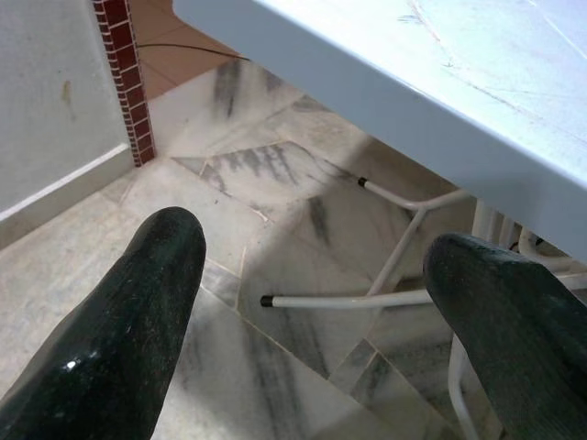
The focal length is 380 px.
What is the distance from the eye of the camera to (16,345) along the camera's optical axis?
0.73m

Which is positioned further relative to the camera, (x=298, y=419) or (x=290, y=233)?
(x=290, y=233)

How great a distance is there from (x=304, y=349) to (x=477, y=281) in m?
0.80

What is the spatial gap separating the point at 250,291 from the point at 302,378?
0.728 feet

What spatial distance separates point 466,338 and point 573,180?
0.14 metres

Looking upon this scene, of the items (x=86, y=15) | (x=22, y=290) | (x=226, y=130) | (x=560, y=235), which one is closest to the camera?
(x=560, y=235)

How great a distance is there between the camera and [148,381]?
0.217 ft

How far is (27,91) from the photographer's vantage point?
2.269 ft

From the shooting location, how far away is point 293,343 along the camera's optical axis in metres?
0.83

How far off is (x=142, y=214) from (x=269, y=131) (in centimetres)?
46.4

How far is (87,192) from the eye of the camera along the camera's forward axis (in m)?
0.92

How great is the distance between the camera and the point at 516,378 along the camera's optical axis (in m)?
0.07

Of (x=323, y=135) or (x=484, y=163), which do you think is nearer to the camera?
(x=484, y=163)

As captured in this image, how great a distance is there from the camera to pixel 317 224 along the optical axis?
1.00m

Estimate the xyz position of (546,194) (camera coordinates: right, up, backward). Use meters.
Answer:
(0.127, 0.011, -0.188)

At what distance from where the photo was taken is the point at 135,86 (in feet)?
2.77

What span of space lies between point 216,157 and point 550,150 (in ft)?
3.15

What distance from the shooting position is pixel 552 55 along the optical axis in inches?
9.74

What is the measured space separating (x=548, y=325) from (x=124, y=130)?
3.265 ft

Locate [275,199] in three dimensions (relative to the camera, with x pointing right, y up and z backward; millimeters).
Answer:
(-55, 47, -1025)

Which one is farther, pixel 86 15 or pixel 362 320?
pixel 362 320

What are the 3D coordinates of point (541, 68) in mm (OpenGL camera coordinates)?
(155, 93, -234)

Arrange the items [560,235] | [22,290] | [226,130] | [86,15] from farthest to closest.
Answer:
1. [226,130]
2. [22,290]
3. [86,15]
4. [560,235]
